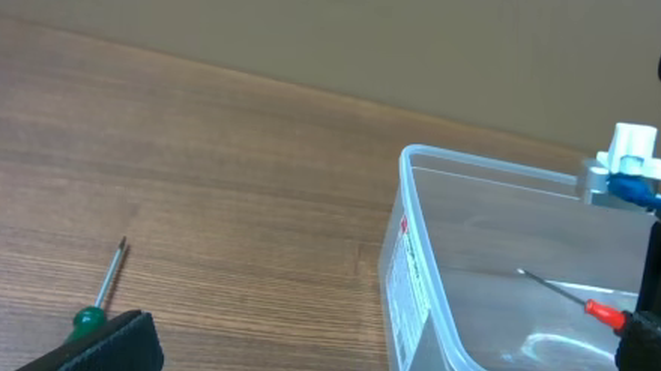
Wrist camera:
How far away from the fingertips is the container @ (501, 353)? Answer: 26.2 cm.
